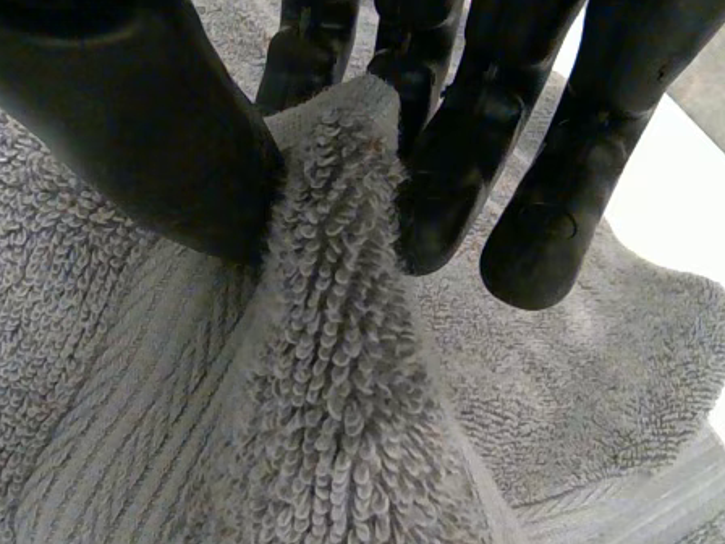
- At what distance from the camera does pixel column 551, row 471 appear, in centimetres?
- 21.0 centimetres
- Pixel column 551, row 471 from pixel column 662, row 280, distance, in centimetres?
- 14.1 centimetres
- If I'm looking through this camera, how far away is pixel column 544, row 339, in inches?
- 10.2 inches
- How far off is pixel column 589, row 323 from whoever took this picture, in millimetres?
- 281 millimetres
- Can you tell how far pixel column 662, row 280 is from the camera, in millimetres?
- 309 millimetres
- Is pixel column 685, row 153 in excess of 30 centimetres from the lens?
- yes
